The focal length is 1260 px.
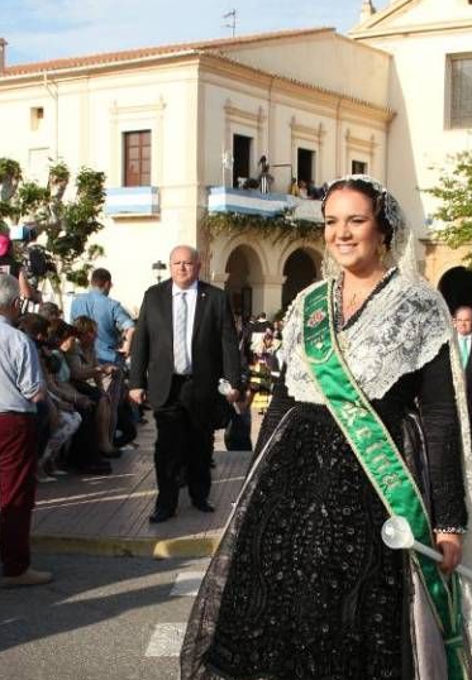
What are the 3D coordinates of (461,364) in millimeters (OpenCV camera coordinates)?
(700, 76, 3888)

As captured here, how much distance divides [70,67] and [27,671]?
139 feet

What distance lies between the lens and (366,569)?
3620 millimetres

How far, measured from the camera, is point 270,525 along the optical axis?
12.3ft

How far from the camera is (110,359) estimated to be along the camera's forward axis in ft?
46.5

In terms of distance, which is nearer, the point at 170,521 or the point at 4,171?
the point at 170,521

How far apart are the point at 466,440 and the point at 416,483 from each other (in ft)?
0.77

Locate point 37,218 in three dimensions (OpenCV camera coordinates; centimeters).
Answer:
(-639, -391, 4202)

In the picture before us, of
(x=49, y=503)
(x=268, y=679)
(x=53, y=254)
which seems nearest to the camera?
(x=268, y=679)

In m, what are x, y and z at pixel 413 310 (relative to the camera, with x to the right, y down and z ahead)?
(0.53, -0.09, 3.77)

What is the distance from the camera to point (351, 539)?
11.9ft

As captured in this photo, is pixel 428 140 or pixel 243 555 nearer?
pixel 243 555

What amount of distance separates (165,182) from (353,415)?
39.3m

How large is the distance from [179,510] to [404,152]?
4021 cm

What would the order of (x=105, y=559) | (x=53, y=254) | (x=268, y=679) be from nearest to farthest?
(x=268, y=679) < (x=105, y=559) < (x=53, y=254)

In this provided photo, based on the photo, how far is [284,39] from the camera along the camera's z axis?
44217 millimetres

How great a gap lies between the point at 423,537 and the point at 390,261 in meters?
0.87

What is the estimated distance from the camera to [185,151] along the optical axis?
137 ft

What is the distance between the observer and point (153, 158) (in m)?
42.8

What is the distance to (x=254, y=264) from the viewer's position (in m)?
44.2

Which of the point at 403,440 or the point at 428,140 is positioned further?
the point at 428,140

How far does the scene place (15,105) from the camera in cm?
4704

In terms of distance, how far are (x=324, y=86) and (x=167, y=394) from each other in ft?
124
